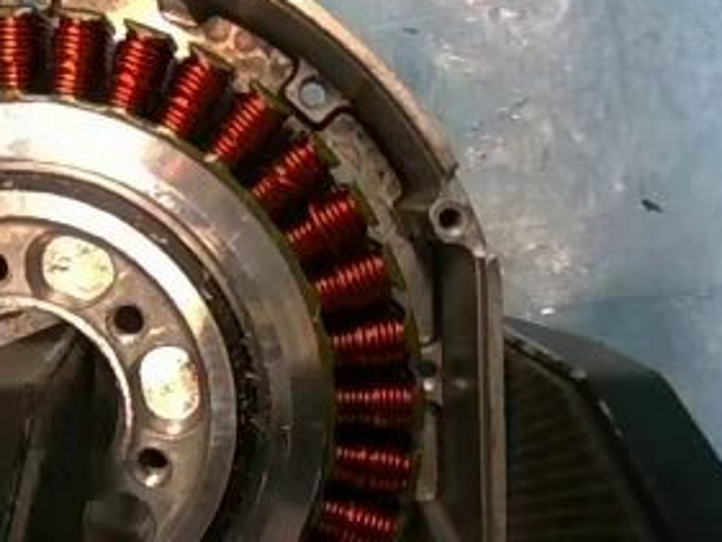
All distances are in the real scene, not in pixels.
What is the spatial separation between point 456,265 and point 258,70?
2.8 centimetres

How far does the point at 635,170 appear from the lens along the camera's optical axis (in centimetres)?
12.4

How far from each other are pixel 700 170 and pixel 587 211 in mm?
13

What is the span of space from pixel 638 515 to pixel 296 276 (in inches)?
1.57

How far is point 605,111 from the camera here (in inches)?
4.90

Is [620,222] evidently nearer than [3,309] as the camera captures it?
No

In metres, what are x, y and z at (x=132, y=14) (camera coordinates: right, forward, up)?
(-0.023, 0.099, 0.026)

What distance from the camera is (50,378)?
0.284ft

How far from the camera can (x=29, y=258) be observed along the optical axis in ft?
0.316

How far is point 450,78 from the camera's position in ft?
0.412

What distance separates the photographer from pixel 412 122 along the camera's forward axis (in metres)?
0.099

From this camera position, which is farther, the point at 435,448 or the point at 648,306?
the point at 648,306

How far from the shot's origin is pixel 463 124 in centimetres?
12.5

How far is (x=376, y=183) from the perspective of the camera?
0.103 metres

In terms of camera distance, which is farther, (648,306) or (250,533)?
(648,306)

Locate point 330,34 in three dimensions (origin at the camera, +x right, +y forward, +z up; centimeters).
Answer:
(-0.3, 9.7, 2.3)

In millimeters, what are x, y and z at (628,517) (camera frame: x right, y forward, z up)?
(18, 72, -17)

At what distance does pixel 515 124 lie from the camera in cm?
12.5

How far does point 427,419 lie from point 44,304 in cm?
3.9

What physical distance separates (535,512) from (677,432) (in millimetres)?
20

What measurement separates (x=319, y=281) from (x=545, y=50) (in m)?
0.045
